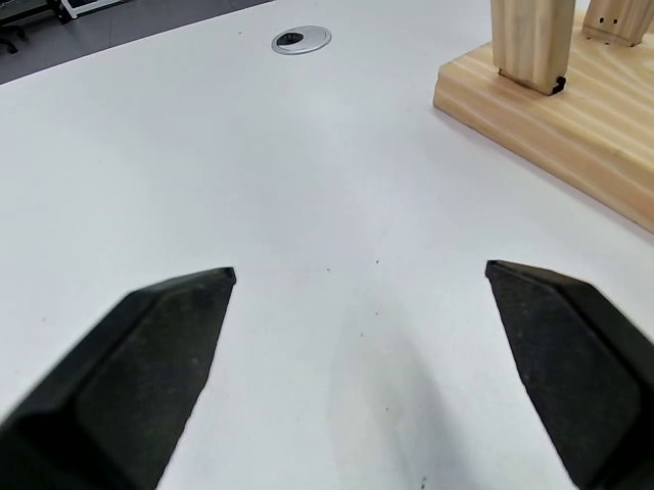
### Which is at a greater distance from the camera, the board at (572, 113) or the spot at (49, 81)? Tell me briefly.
Probably the spot at (49, 81).

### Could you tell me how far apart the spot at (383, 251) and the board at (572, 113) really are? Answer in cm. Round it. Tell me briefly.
That's roughly 14cm.

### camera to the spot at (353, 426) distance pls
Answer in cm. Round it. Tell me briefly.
Maybe 13cm.

